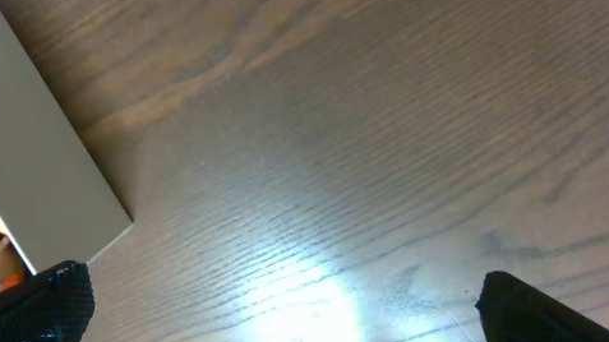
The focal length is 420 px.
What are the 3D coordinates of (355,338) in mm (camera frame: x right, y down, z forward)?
(39, 128, 325)

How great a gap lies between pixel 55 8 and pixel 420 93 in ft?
0.861

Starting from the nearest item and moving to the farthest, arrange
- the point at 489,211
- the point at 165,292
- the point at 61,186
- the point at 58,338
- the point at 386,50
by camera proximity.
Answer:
the point at 58,338 → the point at 61,186 → the point at 386,50 → the point at 489,211 → the point at 165,292

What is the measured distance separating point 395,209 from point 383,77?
0.094 meters

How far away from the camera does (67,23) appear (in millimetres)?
278

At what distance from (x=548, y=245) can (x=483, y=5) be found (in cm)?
17.4

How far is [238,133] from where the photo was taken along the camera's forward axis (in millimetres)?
293

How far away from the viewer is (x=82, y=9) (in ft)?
0.905

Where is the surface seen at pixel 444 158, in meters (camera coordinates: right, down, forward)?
(0.097, -0.009, 0.293)

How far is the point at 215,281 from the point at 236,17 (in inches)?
7.68

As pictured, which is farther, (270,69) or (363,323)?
(363,323)

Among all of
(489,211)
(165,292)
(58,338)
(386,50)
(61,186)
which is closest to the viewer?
(58,338)

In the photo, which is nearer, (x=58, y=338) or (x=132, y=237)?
(x=58, y=338)

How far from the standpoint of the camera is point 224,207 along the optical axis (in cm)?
30.5

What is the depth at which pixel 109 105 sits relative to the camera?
0.952 feet

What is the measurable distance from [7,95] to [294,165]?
0.188 m

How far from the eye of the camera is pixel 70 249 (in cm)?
23.0

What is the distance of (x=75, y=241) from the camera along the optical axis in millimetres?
237

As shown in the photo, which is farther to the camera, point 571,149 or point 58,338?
point 571,149

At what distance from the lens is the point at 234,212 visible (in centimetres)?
30.5

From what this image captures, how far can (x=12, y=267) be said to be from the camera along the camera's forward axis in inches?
10.67

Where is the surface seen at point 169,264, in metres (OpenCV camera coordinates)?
(-0.104, 0.072, 0.316)

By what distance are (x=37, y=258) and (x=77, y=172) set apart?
0.077 m
